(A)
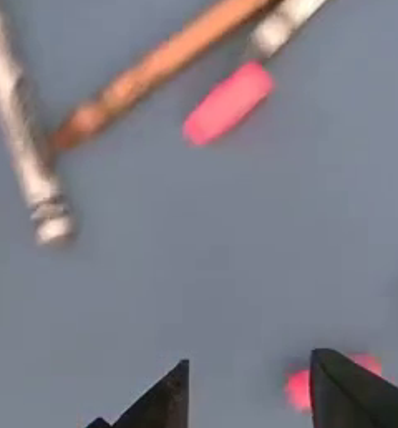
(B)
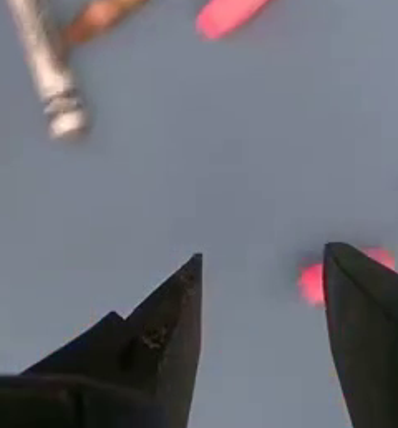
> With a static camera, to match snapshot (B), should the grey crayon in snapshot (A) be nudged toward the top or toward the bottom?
Toward the top.
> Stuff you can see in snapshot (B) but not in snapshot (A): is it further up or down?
Down.
